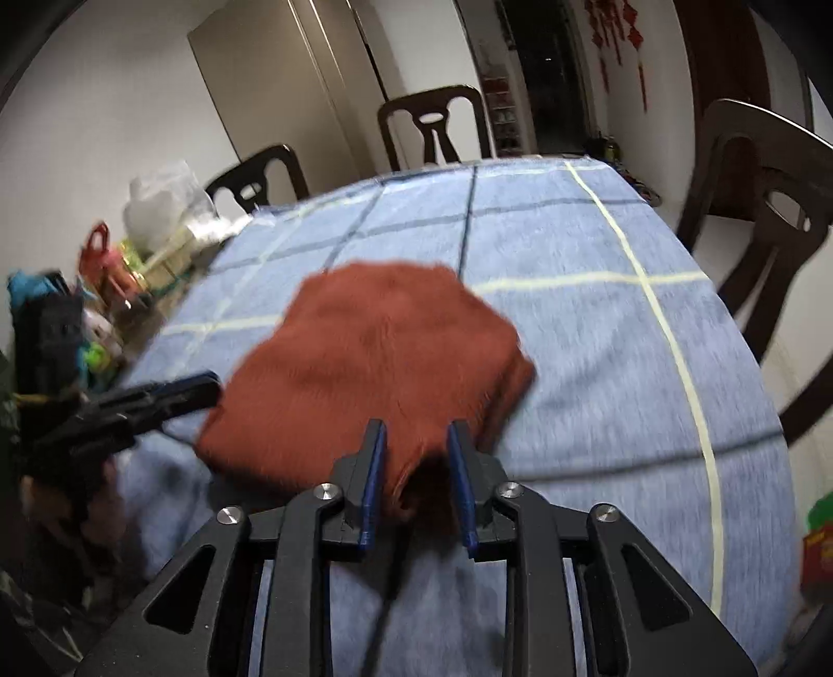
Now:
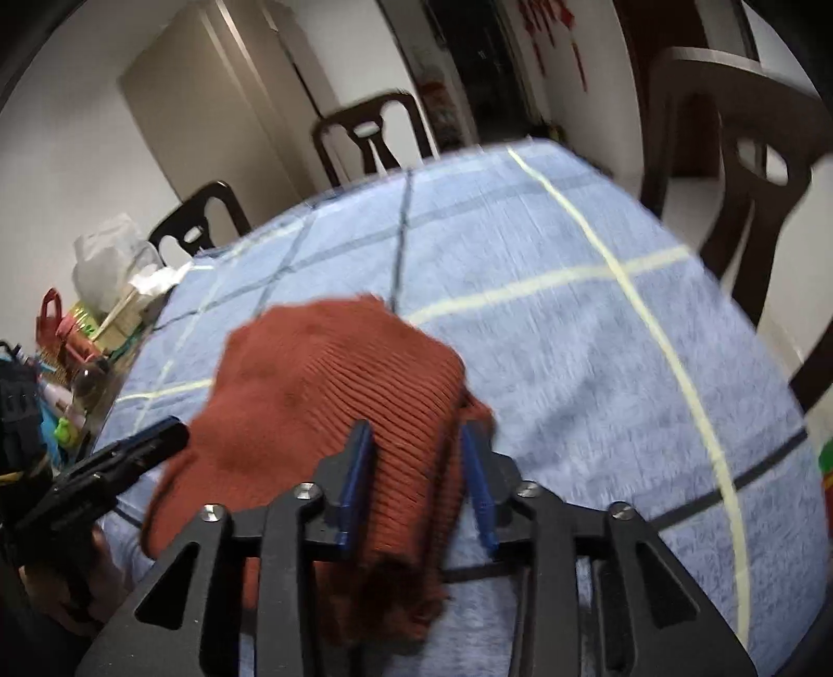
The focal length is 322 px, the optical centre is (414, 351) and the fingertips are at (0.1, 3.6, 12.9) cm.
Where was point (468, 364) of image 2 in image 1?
[519, 330]
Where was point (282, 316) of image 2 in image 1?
[363, 270]
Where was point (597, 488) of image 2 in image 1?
[607, 429]
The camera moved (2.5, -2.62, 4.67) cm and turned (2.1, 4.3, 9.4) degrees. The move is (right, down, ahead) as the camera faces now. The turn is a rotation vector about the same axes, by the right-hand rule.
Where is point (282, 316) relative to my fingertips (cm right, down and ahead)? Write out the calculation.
In image 1: (363, 270)
Lens distortion: too large to triangulate
Estimated depth ≈ 22.7 cm
Right of the camera ≈ -10.0 cm
Down from the camera ≈ -2.6 cm
Offset = (right, down, depth) − fingertips = (-10.0, -2.6, 22.7) − (0.1, 3.6, 12.9) = (-10.1, -6.2, 9.8) cm
If I closed now, would that point be between the fingertips? no
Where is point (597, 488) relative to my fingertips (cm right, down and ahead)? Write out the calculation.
In image 1: (607, 429)
Lens distortion: too large to triangulate
Estimated depth ≈ 11.3 cm
Right of the camera ≈ 7.9 cm
Down from the camera ≈ 5.9 cm
Offset = (right, down, depth) − fingertips = (7.9, 5.9, 11.3) − (0.1, 3.6, 12.9) = (7.8, 2.3, -1.6) cm
If I closed now, would that point be between the fingertips? no
